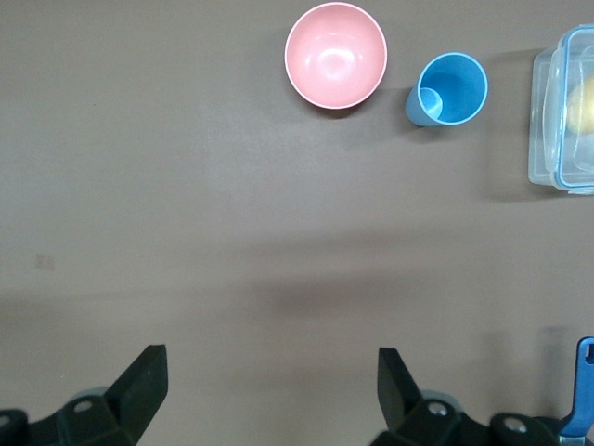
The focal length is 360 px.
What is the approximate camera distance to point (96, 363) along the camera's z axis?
1.919ft

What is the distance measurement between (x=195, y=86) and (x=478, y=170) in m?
0.441

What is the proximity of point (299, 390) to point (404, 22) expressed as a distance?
586mm

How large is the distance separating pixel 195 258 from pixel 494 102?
507mm

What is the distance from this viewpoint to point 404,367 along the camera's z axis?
0.427 feet

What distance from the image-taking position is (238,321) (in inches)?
22.47

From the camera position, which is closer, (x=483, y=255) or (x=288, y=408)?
(x=483, y=255)

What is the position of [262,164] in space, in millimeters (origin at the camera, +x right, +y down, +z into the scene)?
(-56, -90, 542)

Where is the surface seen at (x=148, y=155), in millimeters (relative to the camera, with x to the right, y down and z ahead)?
(-230, -104, 543)

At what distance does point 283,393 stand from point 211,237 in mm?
281

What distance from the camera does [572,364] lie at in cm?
57.0

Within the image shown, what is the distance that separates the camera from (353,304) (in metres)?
0.564

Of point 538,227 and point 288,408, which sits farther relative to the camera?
point 288,408

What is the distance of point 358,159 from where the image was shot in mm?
538

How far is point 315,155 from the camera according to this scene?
539 mm

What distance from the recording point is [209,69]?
0.527 meters

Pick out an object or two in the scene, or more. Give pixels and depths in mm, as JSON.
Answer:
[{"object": "tall blue cup", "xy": [448, 89], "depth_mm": 496}, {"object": "round pink bowl", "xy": [335, 56], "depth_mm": 510}]

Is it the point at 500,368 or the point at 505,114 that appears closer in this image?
the point at 505,114
